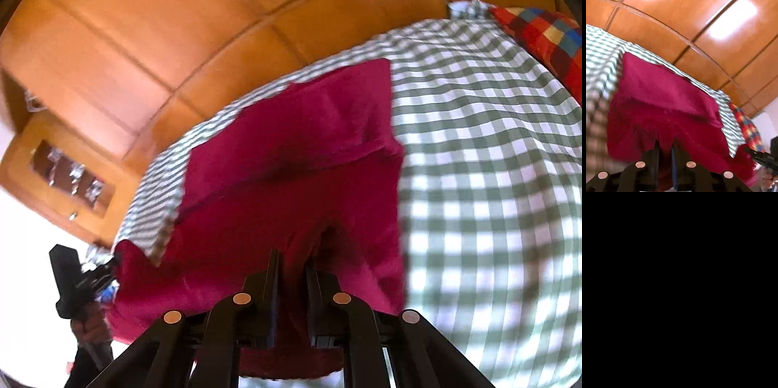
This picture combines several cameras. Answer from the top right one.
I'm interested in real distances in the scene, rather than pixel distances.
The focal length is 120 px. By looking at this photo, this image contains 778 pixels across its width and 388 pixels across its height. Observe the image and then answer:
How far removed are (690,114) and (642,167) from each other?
292 mm

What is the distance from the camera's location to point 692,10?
1.476 feet

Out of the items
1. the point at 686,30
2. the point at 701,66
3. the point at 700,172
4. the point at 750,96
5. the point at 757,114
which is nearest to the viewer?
the point at 700,172

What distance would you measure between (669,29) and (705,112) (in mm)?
400

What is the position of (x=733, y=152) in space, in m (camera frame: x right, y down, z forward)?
(0.230, 0.229, 0.445)

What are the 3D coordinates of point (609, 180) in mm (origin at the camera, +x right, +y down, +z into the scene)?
(-43, 51, 50)

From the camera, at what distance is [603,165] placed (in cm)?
12.4

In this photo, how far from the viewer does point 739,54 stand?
65.4 cm

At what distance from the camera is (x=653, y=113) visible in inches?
9.88

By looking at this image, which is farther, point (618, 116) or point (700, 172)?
point (618, 116)

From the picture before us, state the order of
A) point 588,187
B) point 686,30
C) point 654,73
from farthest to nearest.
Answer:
1. point 686,30
2. point 654,73
3. point 588,187

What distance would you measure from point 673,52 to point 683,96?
31.3 cm

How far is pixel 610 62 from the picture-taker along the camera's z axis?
26.1cm

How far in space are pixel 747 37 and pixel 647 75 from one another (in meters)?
0.62

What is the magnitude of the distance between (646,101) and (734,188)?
9.50 inches

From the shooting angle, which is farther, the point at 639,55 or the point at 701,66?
the point at 701,66

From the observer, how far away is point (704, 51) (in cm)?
61.4

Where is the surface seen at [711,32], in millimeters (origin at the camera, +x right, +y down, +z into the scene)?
(157, -321, 544)

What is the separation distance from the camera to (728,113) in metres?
0.69

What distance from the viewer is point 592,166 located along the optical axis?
4.36 inches

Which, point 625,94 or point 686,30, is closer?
point 625,94

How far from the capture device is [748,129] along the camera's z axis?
2.151ft

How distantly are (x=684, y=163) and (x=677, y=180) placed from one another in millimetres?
17
